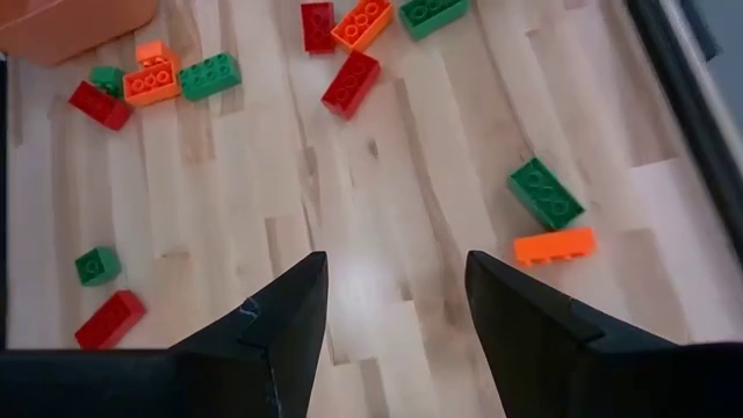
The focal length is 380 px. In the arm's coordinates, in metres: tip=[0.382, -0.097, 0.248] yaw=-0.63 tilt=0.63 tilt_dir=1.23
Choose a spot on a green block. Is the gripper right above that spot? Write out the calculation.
Green block: at (546, 191)
Going straight down, the gripper lands at: (436, 291)
Offset right in the picture ≈ 0.099 m
Offset up in the picture ≈ 0.086 m
Picture right, in the arm's axes = (cos(yaw), sin(yaw)) = (cos(-0.63), sin(-0.63)) = (0.808, -0.589)
Picture up, in the arm's axes = (-sin(yaw), cos(yaw)) = (0.589, 0.808)
Move = offset right · picture right + offset up · picture up = 0.099 · (0.808, -0.589) + 0.086 · (0.589, 0.808) = (0.131, 0.011) m
Goal = tip + move = (0.382, -0.097) + (0.131, 0.011) = (0.513, -0.086) m
Length of the move = √(0.131² + 0.011²) = 0.131 m
Lined up (within 0.02 m)? 0.131 ≥ 0.02, so no
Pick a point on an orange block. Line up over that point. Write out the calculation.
Orange block: at (555, 245)
Going straight down, the gripper lands at: (436, 291)
Offset right in the picture ≈ 0.100 m
Offset up in the picture ≈ 0.037 m
Picture right, in the arm's axes = (cos(yaw), sin(yaw)) = (cos(-0.63), sin(-0.63)) = (0.808, -0.589)
Picture up, in the arm's axes = (-sin(yaw), cos(yaw)) = (0.589, 0.808)
Move = offset right · picture right + offset up · picture up = 0.100 · (0.808, -0.589) + 0.037 · (0.589, 0.808) = (0.103, -0.029) m
Goal = tip + move = (0.382, -0.097) + (0.103, -0.029) = (0.485, -0.126) m
Length of the move = √(0.103² + (-0.029)²) = 0.107 m
Already lined up (within 0.02 m)? 0.107 ≥ 0.02, so no
